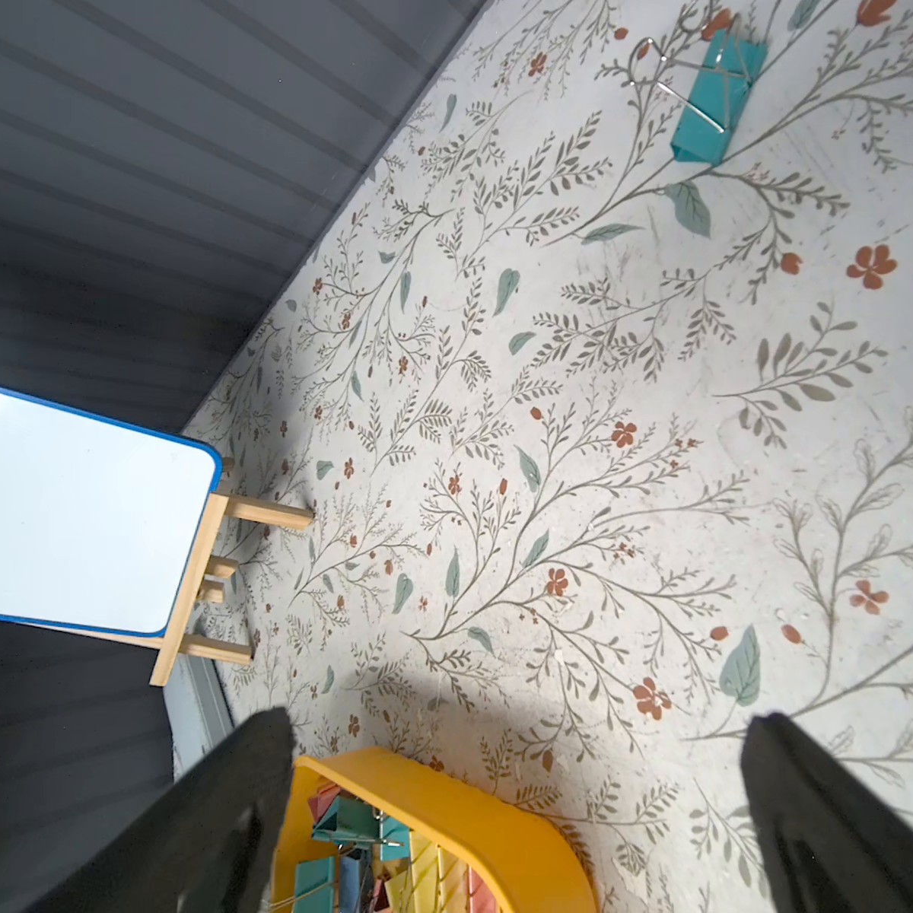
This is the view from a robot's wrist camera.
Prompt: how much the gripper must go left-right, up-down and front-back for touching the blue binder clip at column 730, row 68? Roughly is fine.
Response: right 10 centimeters; up 13 centimeters; forward 24 centimeters

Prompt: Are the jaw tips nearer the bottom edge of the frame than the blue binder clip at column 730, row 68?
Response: yes

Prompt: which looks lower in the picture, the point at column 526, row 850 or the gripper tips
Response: the point at column 526, row 850

